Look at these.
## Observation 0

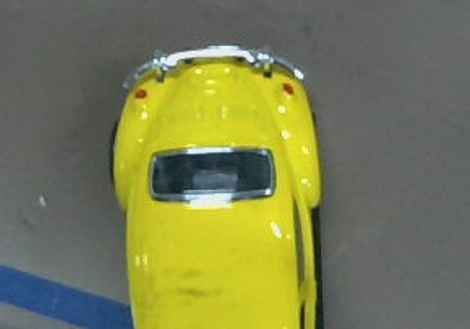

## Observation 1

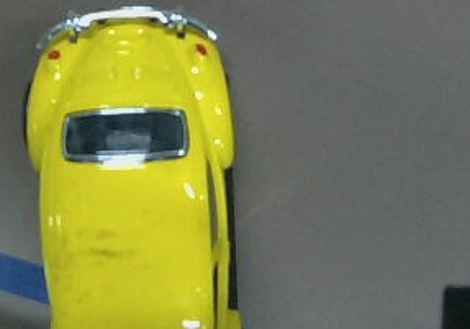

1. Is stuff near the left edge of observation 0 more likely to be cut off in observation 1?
yes
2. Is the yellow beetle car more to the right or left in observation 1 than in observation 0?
left
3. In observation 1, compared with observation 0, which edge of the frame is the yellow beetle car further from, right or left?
right
